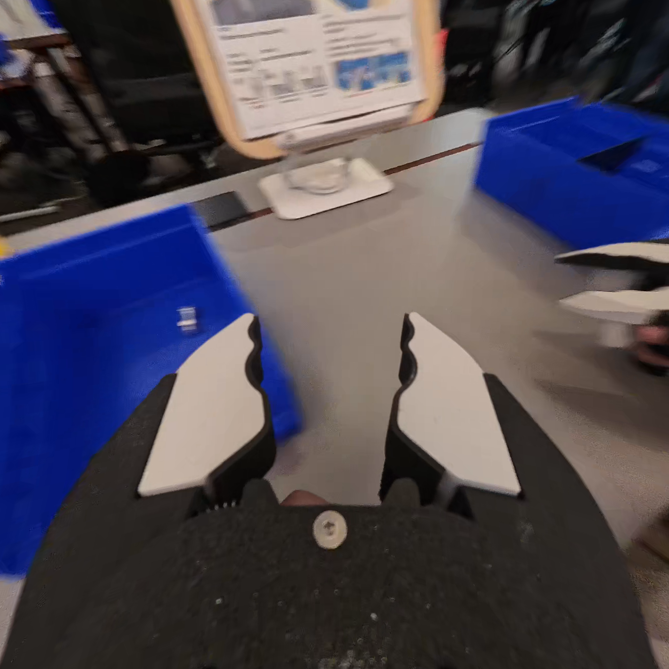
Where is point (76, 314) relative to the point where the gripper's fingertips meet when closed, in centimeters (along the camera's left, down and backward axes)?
(32.5, -1.6, -21.2)

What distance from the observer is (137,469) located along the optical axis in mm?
62

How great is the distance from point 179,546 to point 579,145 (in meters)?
0.76

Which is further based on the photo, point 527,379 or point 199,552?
point 527,379

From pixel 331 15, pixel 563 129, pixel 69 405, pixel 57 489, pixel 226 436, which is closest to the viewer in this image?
pixel 226 436

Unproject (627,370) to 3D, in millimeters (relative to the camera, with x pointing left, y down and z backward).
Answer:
(-315, 39, -301)

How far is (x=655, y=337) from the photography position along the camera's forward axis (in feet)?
0.78

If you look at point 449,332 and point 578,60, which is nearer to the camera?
point 449,332

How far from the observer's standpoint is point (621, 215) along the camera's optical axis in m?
0.34

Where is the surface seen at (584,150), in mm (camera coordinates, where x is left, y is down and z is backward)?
(-451, -333, -507)

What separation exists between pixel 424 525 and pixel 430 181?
2.028 ft

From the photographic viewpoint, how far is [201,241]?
37.3cm

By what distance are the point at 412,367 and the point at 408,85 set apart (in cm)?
50.1

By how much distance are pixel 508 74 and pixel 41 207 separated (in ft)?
15.10

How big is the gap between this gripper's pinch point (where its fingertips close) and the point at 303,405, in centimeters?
17.6

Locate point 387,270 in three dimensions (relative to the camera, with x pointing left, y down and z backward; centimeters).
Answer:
(-7.6, -9.2, -40.6)

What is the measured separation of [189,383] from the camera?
0.280 feet

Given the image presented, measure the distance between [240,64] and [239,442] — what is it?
0.45 m

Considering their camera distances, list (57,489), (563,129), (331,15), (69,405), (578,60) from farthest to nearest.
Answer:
(578,60)
(563,129)
(331,15)
(69,405)
(57,489)

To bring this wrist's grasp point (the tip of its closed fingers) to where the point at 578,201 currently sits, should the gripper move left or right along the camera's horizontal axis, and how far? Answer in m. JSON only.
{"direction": "right", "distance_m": 0.330}

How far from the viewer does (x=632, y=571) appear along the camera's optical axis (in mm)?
227

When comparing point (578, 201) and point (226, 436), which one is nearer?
point (226, 436)

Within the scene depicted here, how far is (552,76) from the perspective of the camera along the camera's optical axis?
2913 millimetres

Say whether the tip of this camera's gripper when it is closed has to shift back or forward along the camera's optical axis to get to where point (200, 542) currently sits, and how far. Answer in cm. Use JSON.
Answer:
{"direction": "back", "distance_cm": 9.6}

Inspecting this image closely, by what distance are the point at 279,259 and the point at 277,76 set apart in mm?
223

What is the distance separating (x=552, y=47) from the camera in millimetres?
2728

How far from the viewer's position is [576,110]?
0.50m
